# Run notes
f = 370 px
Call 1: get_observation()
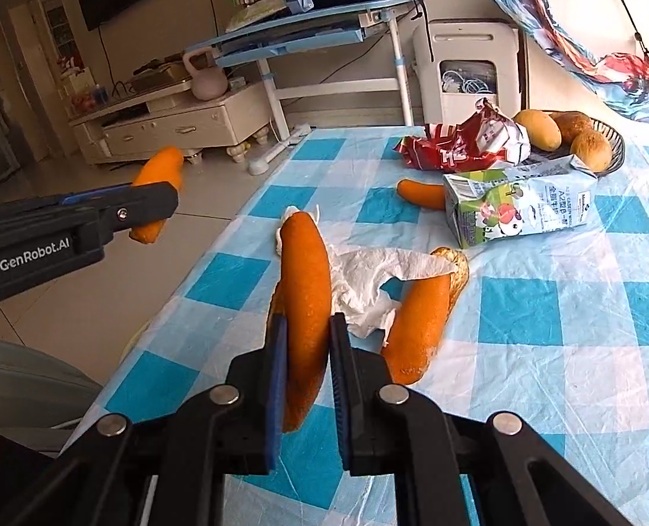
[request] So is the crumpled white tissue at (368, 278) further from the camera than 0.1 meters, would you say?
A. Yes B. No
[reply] A.
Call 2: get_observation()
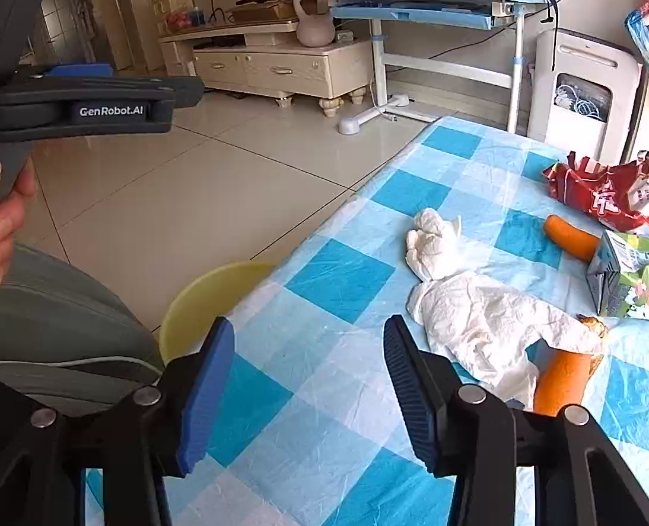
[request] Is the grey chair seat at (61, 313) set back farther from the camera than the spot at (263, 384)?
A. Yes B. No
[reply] A.
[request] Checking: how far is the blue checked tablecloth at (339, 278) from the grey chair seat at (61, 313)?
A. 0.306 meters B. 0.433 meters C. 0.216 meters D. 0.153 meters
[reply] B.
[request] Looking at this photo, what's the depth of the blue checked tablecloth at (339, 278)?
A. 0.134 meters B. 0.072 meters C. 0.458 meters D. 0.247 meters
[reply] D.
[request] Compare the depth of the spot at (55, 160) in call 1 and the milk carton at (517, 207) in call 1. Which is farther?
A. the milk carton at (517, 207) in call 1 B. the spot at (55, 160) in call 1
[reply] B.
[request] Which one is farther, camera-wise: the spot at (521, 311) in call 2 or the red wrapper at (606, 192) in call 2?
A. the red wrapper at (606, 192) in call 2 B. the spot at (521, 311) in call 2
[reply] A.
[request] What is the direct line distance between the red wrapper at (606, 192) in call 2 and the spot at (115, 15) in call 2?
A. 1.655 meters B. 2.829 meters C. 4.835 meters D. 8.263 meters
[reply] C.
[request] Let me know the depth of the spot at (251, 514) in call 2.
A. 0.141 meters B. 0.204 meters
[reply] A.
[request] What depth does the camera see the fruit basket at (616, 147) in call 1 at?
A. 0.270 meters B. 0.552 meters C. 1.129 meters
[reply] A.
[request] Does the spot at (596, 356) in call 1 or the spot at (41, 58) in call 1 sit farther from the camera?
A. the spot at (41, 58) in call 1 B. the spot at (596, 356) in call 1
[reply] A.
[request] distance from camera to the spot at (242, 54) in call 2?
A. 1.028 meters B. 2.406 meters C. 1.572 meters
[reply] C.
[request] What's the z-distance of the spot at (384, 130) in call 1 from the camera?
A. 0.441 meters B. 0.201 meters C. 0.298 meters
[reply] A.
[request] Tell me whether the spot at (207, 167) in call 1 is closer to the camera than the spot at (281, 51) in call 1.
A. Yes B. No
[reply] B.
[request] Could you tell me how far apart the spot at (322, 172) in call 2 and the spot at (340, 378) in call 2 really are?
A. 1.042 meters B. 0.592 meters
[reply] A.
